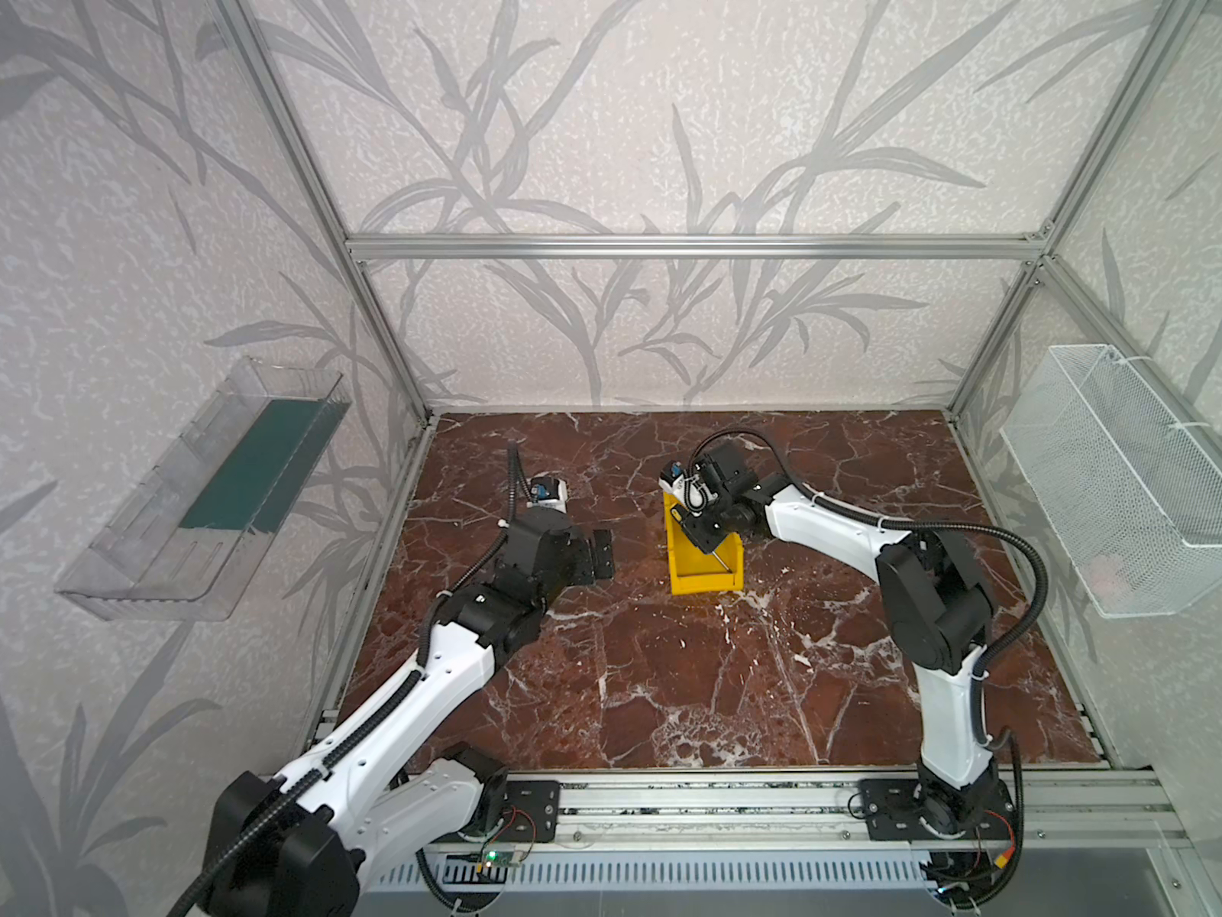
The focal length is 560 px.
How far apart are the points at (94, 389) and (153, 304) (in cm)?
12.4
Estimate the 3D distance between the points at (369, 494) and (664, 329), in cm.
65.5
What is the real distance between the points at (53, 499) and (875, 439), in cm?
121.9
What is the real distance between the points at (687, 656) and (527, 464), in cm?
51.0
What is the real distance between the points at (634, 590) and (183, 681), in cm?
59.9
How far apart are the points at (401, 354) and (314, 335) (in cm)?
22.4
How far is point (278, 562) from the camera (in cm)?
83.6
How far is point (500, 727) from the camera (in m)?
0.83
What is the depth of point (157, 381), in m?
0.63
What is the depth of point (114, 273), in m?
0.58
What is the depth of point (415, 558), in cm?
100.3
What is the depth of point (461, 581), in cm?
61.1
